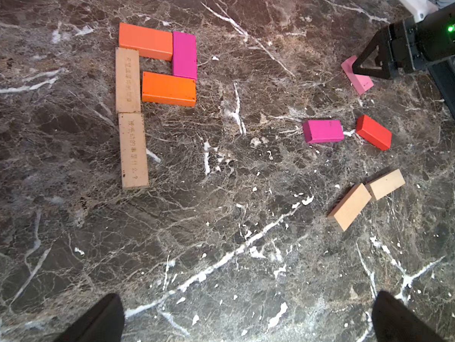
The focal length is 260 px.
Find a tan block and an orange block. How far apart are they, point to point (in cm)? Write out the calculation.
Tan block: at (354, 201), depth ~ 35.9 cm
Orange block: at (149, 40), depth ~ 30.5 cm
Gap in the image plane ~ 32.6 cm
Depth gap = 35.9 - 30.5 = 5.4 cm
Total distance = sqrt(gap in the image plane**2 + depth gap**2) = sqrt(32.6**2 + 5.4**2) = 33.0 cm
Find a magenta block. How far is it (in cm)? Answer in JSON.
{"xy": [321, 131], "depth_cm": 37.0}
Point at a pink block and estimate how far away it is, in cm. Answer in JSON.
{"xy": [184, 40], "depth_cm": 32.4}
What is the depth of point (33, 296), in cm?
21.5
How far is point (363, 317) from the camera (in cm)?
33.0
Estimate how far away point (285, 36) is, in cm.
41.7
